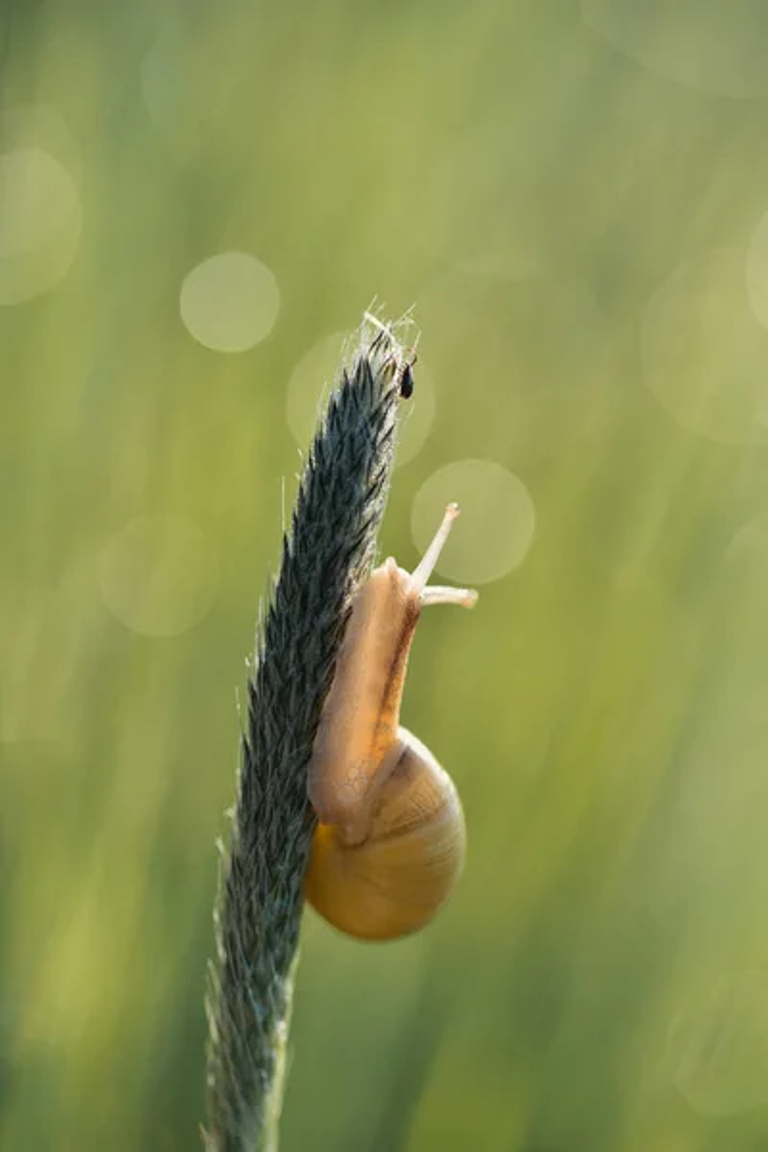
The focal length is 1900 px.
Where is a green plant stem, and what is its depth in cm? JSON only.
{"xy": [290, 742], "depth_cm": 12.3}
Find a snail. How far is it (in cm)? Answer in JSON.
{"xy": [383, 768], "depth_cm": 14.7}
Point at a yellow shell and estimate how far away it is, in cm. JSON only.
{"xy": [392, 853], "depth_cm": 14.8}
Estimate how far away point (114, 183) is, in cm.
18.9
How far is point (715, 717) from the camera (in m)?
0.176
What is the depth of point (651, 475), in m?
0.182
